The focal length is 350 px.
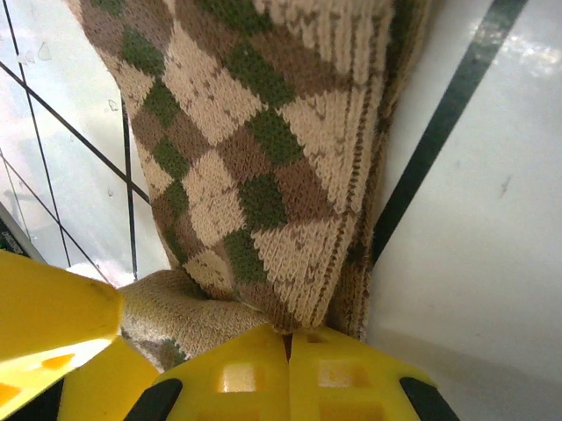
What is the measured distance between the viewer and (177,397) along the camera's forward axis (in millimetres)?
58

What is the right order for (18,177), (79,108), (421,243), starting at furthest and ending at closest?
(18,177) → (79,108) → (421,243)

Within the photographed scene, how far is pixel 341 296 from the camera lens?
0.078 metres

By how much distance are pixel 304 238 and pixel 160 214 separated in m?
0.060

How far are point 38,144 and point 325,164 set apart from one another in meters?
0.217

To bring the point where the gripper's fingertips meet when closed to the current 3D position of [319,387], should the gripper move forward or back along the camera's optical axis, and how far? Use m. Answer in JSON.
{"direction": "back", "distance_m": 0.033}

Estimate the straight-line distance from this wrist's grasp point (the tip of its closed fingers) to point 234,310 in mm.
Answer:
17

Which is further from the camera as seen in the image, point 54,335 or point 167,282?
point 167,282

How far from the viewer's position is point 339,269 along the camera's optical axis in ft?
0.228

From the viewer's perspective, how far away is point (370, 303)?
81mm

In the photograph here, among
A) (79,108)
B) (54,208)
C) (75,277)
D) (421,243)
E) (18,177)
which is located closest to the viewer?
(421,243)

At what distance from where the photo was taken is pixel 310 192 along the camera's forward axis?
65 mm

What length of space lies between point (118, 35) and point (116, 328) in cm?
7.7

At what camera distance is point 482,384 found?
7.0 centimetres

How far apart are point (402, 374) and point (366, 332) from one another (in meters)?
0.023

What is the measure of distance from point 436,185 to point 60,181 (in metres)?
0.218

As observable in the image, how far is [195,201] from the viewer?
0.091 m

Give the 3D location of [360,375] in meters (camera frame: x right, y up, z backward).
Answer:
(0.016, -0.032, -0.068)

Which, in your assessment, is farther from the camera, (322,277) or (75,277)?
(75,277)

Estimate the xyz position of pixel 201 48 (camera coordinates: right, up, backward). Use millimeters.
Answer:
(-16, 33, -68)

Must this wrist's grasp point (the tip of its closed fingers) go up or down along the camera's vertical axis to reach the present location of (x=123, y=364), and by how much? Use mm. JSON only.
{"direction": "down", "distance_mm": 23}

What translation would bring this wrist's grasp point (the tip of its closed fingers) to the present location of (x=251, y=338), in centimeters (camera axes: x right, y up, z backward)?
(-0.9, 0.6, 1.3)

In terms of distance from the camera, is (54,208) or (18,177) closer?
(54,208)

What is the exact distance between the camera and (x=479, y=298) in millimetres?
64

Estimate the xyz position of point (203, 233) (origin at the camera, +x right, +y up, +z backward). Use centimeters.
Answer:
(-2.1, -0.5, -9.3)

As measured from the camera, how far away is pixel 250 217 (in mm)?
76

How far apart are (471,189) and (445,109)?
14mm
